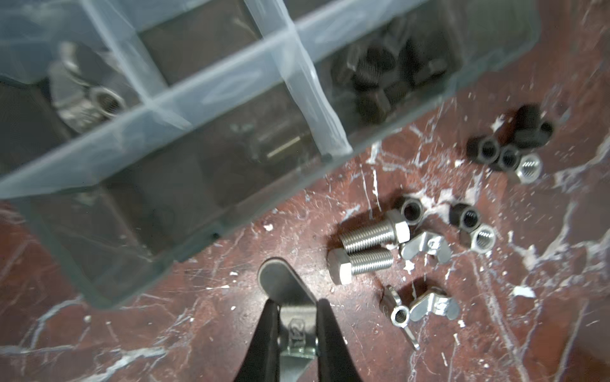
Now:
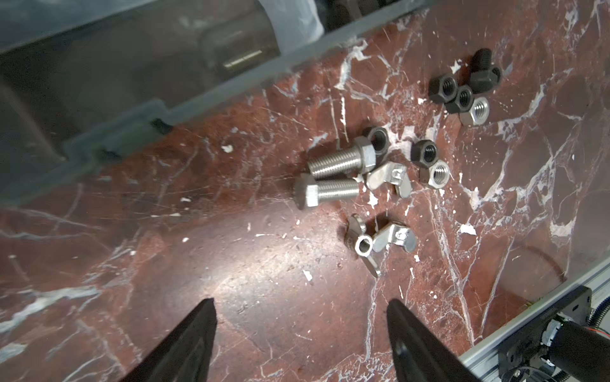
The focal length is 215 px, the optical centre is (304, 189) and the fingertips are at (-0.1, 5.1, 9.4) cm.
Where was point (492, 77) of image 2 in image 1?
[541, 136]
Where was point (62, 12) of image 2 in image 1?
[147, 145]
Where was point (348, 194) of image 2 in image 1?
[382, 265]
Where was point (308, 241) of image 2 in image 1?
[343, 308]
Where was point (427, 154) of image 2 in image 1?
[467, 219]
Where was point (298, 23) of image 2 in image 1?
[329, 137]
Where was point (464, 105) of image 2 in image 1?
[509, 165]
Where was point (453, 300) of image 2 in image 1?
[509, 370]
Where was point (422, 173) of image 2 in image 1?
[463, 236]
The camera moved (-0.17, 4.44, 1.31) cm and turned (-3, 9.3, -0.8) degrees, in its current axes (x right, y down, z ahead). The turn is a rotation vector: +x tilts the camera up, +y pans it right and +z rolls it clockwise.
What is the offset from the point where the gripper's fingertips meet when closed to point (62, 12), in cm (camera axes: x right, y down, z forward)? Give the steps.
In image 1: (147, 145)
Lens distortion: small
Without the rotation = (147, 145) rotated by (3, -9.3, 0.8) degrees = (84, 123)
Parallax in y = 123 − 12 = 111 px
Pixels from centre = 123 − 189 = -66 px
Depth = (focal length × move down − pixels from centre × move ahead) ÷ parallax = (215 × 4.44 − (-66) × 1.31) ÷ 111 = (954.6 − (-86.46)) ÷ 111 = 1041.06 ÷ 111 = 9.4 cm
Right of the camera ≈ -10.6 cm
Down from the camera ≈ -7.3 cm
Offset = (right, down, depth) − fingertips = (-10.6, -7.3, 9.4) − (-0.1, 5.1, 9.4) = (-10.5, -12.4, 0.0) cm
Between the fingers? no
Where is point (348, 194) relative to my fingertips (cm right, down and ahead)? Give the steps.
In image 1: (382, 265)
Lens distortion: small
Without the rotation = (382, 265) rotated by (3, -9.3, 0.8) degrees = (343, 250)
Parallax in y = 250 − 194 = 56 px
Pixels from centre = 250 − 189 = 61 px
Depth = (focal length × move down − pixels from centre × move ahead) ÷ parallax = (215 × 4.44 − 61 × 1.31) ÷ 56 = (954.6 − 79.91) ÷ 56 = 874.69 ÷ 56 = 15.6 cm
Right of the camera = (x − centre x) × depth ÷ focal length = (348 − 304) × 15.6 ÷ 215 = 3.2 cm
Down from the camera = (y − centre y) × depth ÷ focal length = (194 − 189) × 15.6 ÷ 215 = 0.4 cm
Offset = (right, down, depth) − fingertips = (3.2, 0.4, 15.6) − (-0.1, 5.1, 9.4) = (3.3, -4.7, 6.2) cm
Between the fingers? no
